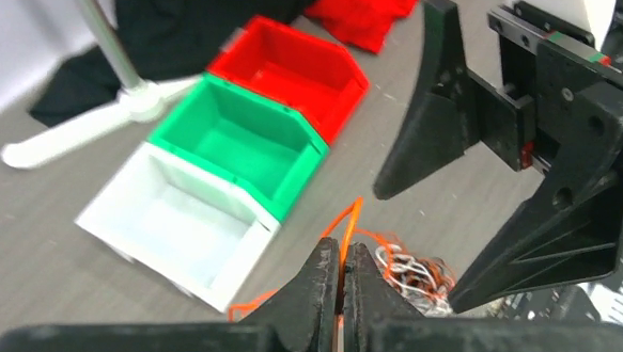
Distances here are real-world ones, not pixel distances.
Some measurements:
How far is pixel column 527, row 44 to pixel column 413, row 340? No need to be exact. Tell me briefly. Looks like 21cm.
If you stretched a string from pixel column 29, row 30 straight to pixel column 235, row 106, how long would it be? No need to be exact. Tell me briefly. My estimate is 33cm.
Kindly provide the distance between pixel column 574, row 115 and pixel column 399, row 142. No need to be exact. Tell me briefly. It comes to 12cm.
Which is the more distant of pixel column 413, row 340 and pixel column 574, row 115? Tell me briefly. The more distant is pixel column 574, row 115.
